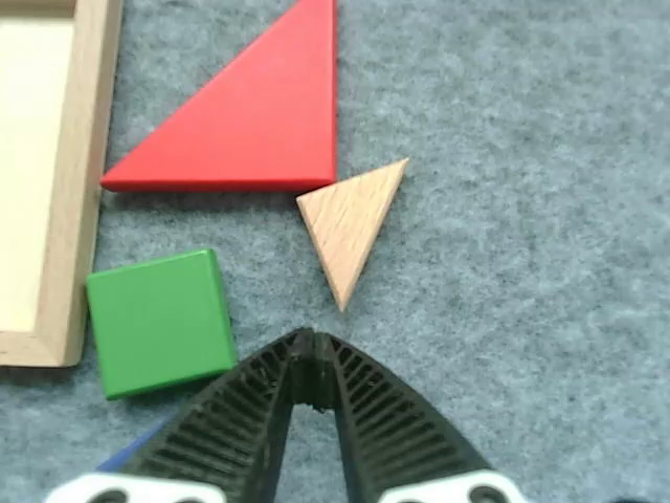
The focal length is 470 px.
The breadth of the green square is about 4 centimetres.
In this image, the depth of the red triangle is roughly 14 centimetres.
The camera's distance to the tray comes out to 13 centimetres.
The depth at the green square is 13 centimetres.
